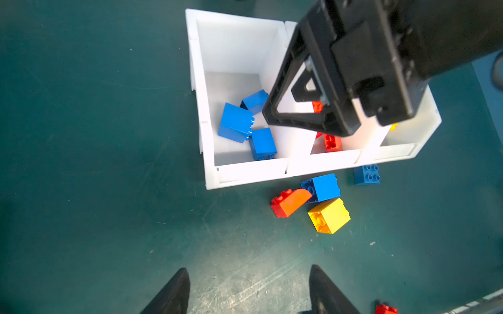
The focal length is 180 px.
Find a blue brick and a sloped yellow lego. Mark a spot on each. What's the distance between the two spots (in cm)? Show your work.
Blue brick: pixel (322, 186), depth ≈ 24.5 cm
Sloped yellow lego: pixel (329, 216), depth ≈ 24.0 cm
Gap in the image plane ≈ 3.8 cm
Depth gap = 24.5 - 24.0 = 0.5 cm
Distance = sqrt(gap in the image plane^2 + depth gap^2) = sqrt(3.8^2 + 0.5^2) = 3.8 cm
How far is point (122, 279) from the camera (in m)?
0.19
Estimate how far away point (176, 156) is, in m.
0.23
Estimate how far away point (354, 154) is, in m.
0.26
